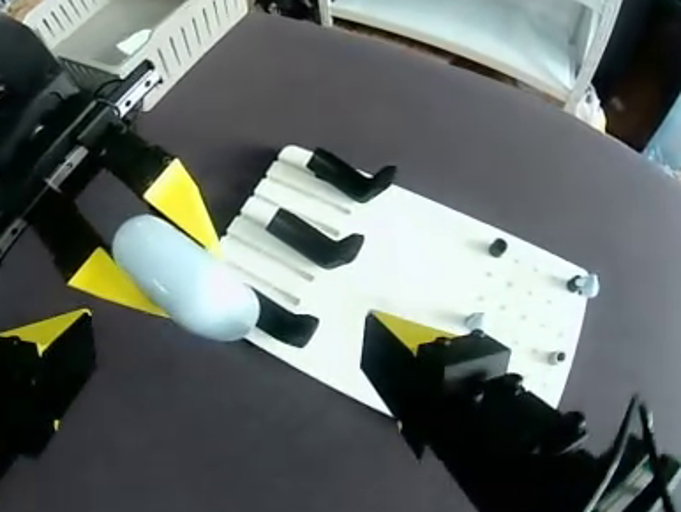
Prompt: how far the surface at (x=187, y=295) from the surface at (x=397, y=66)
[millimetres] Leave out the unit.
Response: 356

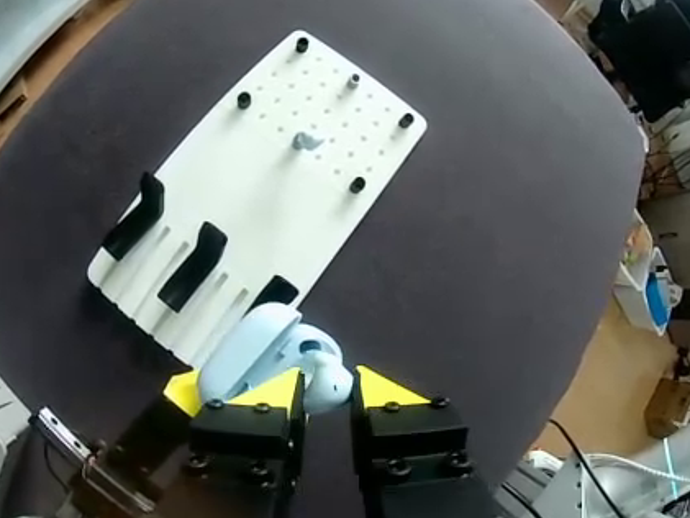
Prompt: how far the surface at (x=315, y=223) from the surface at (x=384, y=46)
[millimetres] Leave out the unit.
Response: 203

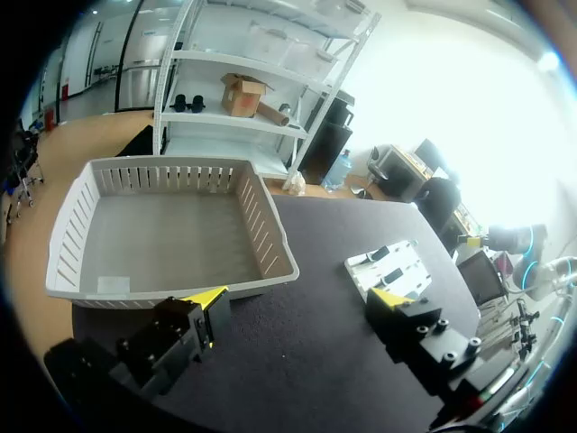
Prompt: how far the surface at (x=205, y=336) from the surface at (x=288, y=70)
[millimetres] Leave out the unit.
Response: 1291

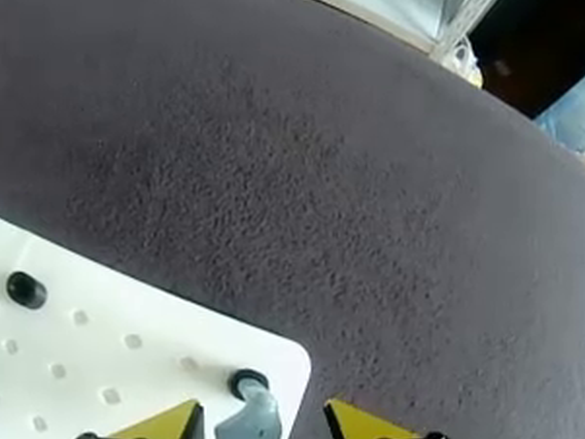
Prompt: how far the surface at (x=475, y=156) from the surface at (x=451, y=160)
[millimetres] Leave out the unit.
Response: 18

